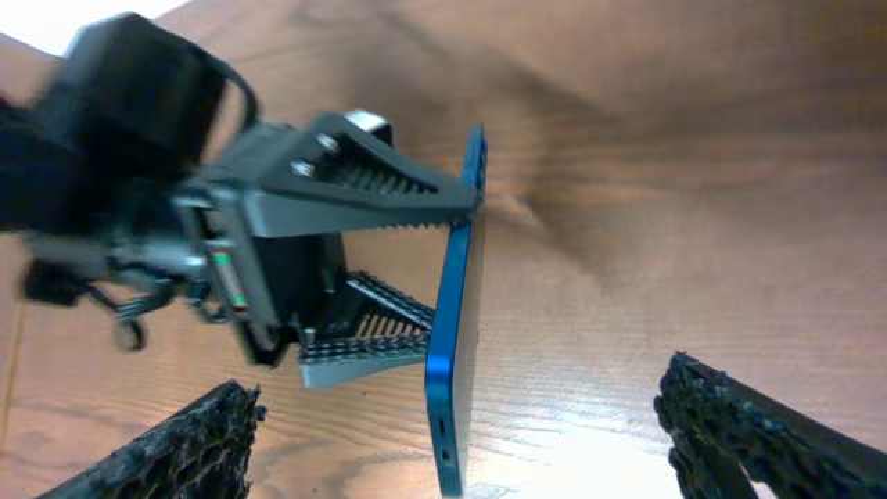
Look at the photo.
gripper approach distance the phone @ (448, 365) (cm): 2.4
